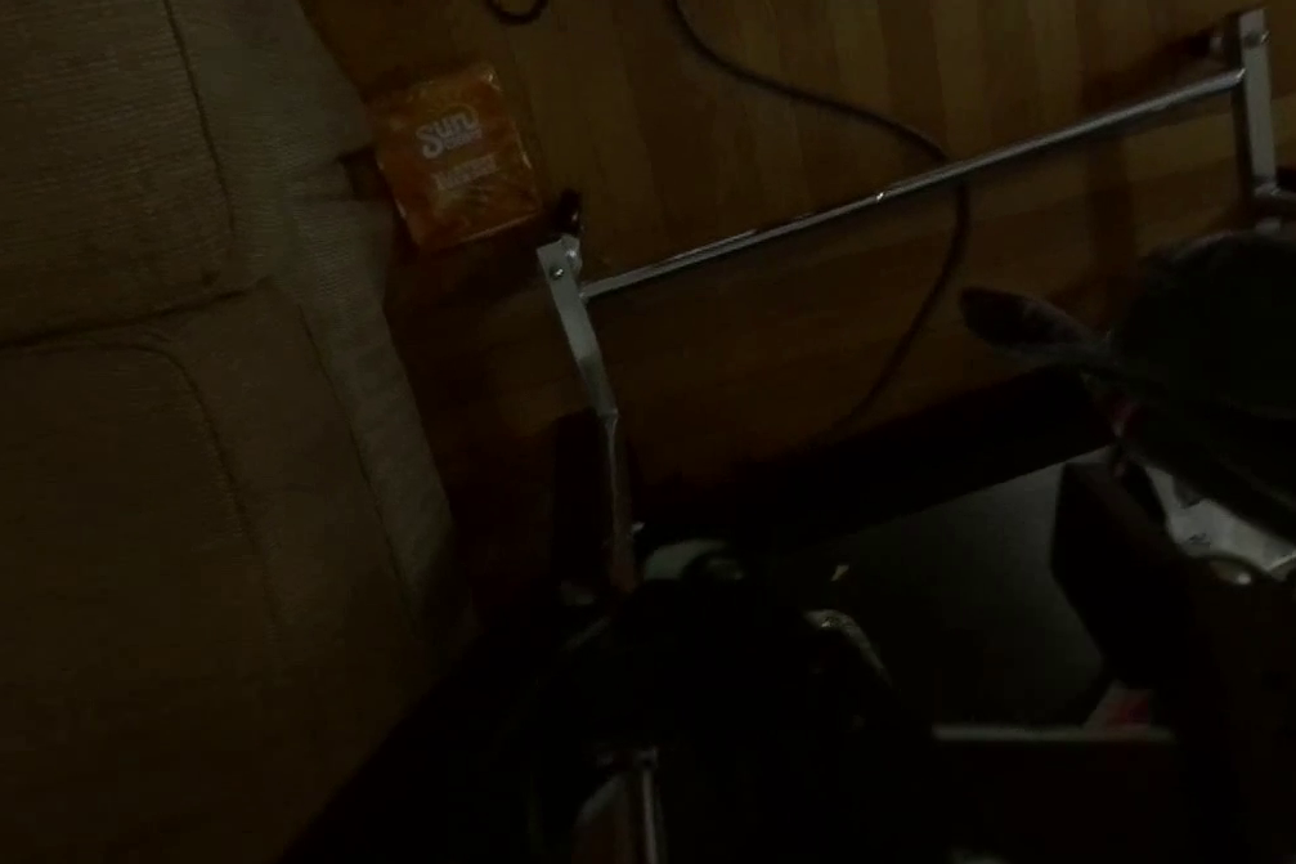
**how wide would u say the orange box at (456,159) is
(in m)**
Somewhere near 0.143 metres.

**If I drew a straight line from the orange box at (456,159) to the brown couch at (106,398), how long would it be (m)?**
It's about 0.496 metres.

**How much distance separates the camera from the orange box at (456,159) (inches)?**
36.8 inches, roughly.

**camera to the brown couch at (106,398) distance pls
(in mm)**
Approximately 507 millimetres.

